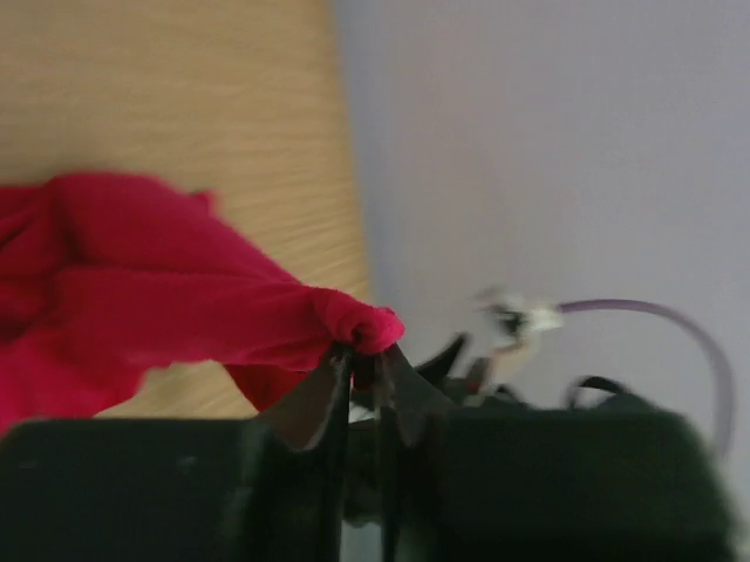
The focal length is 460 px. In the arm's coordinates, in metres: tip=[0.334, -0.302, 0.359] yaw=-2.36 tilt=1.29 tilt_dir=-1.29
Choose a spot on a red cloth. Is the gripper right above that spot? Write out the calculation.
Red cloth: at (74, 324)
Where the gripper would land: left of the image
Offset right in the image: about 0.048 m
Offset up in the image: about 0.011 m
Image right, in the arm's axes = (cos(yaw), sin(yaw)) = (cos(-2.36), sin(-2.36)) = (-0.710, -0.704)
Image up, in the arm's axes = (-sin(yaw), cos(yaw)) = (0.704, -0.710)
Move = offset right * image right + offset up * image up = 0.048 * (-0.710, -0.704) + 0.011 * (0.704, -0.710) = (-0.026, -0.042) m
Target = tip + move = (0.334, -0.302) + (-0.026, -0.042) = (0.308, -0.344) m
Length of the move = sqrt((-0.026)^2 + (-0.042)^2) = 0.049 m
Lined up (within 0.02 m)? 0.049 >= 0.02, so no
